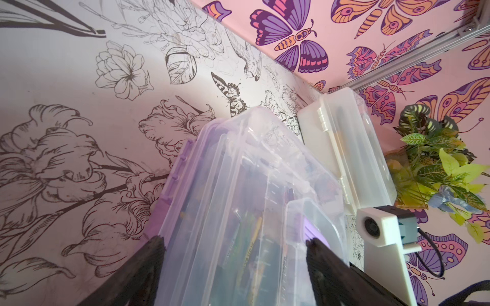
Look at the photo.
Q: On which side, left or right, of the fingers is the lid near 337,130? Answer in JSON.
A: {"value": "right"}
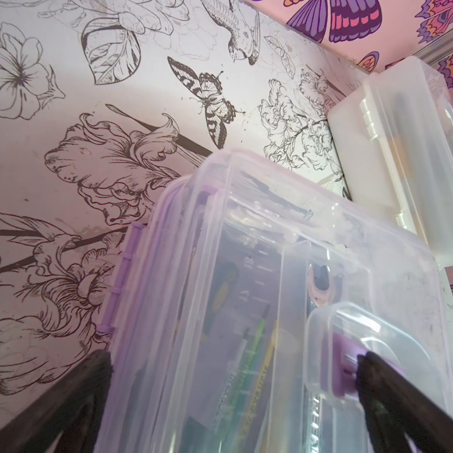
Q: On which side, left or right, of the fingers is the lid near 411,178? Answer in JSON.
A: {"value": "right"}
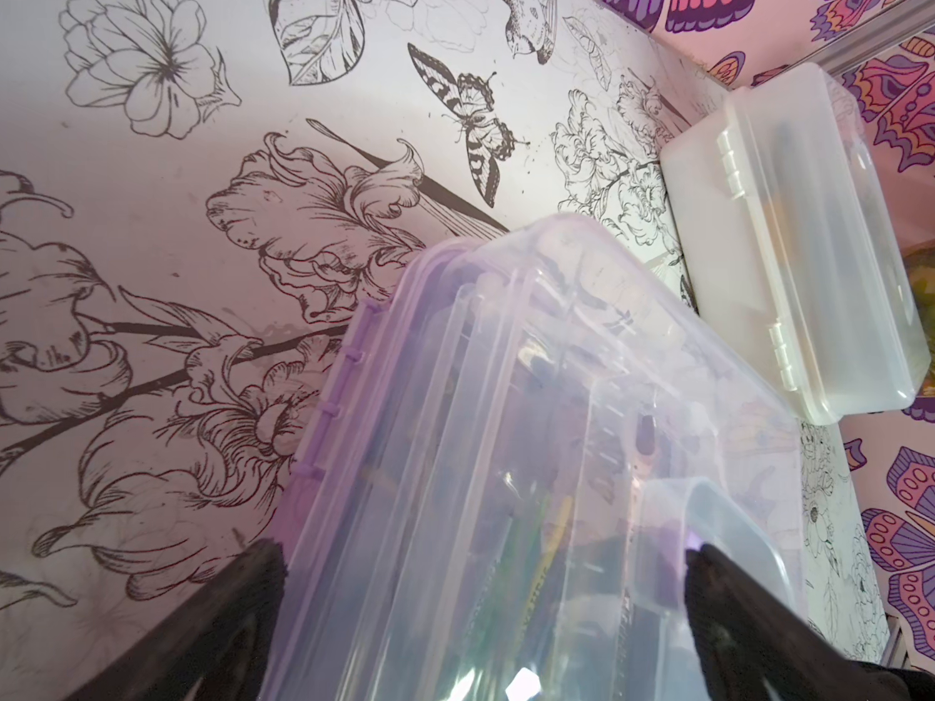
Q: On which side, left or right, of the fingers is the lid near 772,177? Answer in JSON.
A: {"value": "right"}
